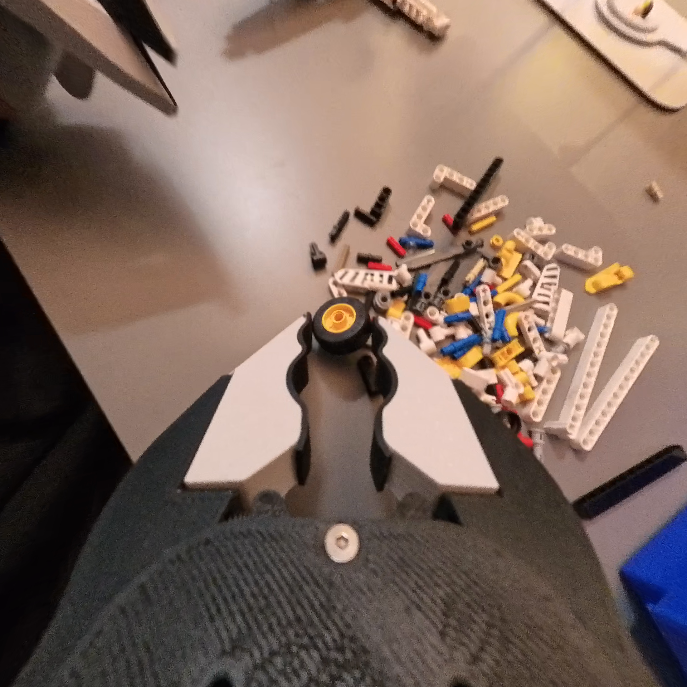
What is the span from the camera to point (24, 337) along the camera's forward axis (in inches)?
5.83

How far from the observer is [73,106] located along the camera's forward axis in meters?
0.183

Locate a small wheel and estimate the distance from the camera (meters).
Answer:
(339, 325), 0.144 meters

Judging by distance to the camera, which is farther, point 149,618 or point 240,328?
point 240,328

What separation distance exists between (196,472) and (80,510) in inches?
5.99

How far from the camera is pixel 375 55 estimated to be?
242mm

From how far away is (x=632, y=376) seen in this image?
0.184 m

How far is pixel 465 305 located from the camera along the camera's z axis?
17.7 cm

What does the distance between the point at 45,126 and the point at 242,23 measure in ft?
0.544

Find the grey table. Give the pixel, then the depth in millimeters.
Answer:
[186, 223], 174 millimeters

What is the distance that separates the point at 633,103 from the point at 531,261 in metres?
0.250

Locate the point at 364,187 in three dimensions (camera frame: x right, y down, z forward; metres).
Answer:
(0.015, -0.110, 0.203)

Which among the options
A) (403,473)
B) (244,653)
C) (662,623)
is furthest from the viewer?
(662,623)

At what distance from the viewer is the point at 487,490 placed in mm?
62

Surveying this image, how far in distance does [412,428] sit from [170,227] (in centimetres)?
18.0

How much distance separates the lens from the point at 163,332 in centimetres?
15.5

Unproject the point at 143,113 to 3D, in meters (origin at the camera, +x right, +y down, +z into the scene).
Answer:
(-0.132, -0.152, 0.190)

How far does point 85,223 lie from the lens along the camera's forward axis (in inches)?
6.45

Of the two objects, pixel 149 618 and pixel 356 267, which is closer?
pixel 149 618
